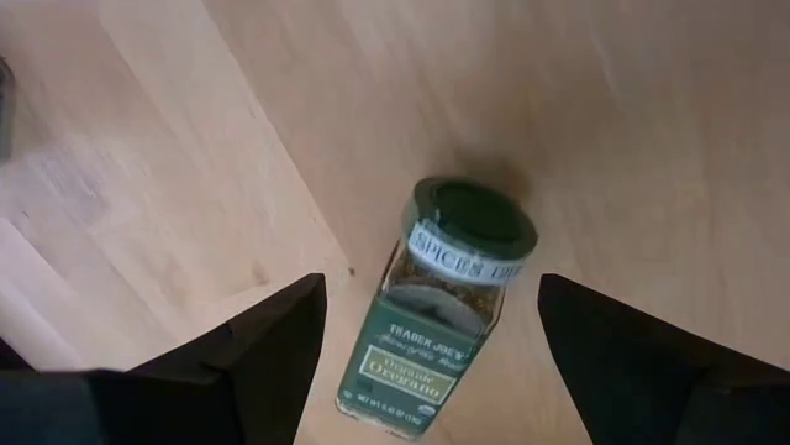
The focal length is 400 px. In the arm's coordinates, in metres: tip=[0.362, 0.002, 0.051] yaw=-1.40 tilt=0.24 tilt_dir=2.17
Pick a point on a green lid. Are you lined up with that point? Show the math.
Green lid: pixel (478, 220)
Where the gripper would land: (441, 271)
Gap right in the picture ~ 0.010 m
Gap up in the picture ~ 0.011 m
Picture right, in the arm's axes = (cos(yaw), sin(yaw)) = (cos(-1.40), sin(-1.40)) = (0.170, -0.985)
Picture up, in the arm's axes = (-sin(yaw), cos(yaw)) = (0.985, 0.170)
Move = gap right * picture right + gap up * picture up = 0.010 * (0.170, -0.985) + 0.011 * (0.985, 0.170) = (0.013, -0.008) m
Goal = tip + move = (0.362, 0.002) + (0.013, -0.008) = (0.375, -0.006) m
Length of the move = sqrt(0.013**2 + (-0.008)**2) = 0.015 m
Lined up (within 0.02 m)? 0.015 < 0.02, so yes
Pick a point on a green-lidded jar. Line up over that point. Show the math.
Green-lidded jar: pixel (467, 241)
Where the gripper would land: (441, 271)
Gap right in the picture ~ 0.007 m
Gap up in the picture ~ 0.010 m
Picture right, in the arm's axes = (cos(yaw), sin(yaw)) = (cos(-1.40), sin(-1.40)) = (0.170, -0.985)
Picture up, in the arm's axes = (-sin(yaw), cos(yaw)) = (0.985, 0.170)
Move = gap right * picture right + gap up * picture up = 0.007 * (0.170, -0.985) + 0.010 * (0.985, 0.170) = (0.011, -0.005) m
Goal = tip + move = (0.362, 0.002) + (0.011, -0.005) = (0.373, -0.003) m
Length of the move = sqrt(0.011**2 + (-0.005)**2) = 0.012 m
Lined up to begin with (within 0.02 m)? 0.012 < 0.02, so yes
